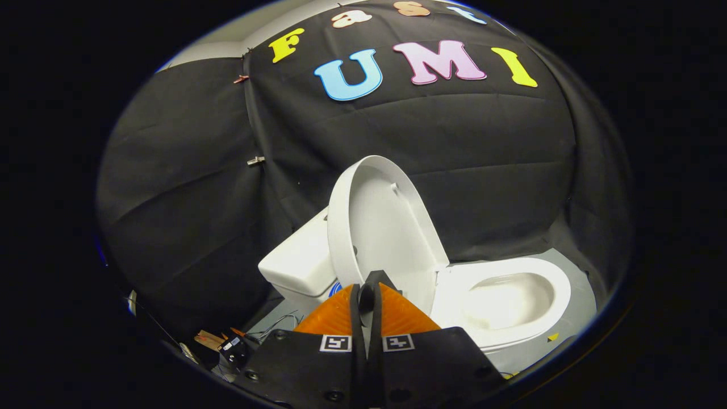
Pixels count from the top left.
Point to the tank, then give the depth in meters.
(301,264), 0.211 m
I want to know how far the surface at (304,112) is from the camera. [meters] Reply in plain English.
The camera is separated from the surface at (304,112) by 0.743 m.
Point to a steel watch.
I can't tell, because I don't see any steel watch.
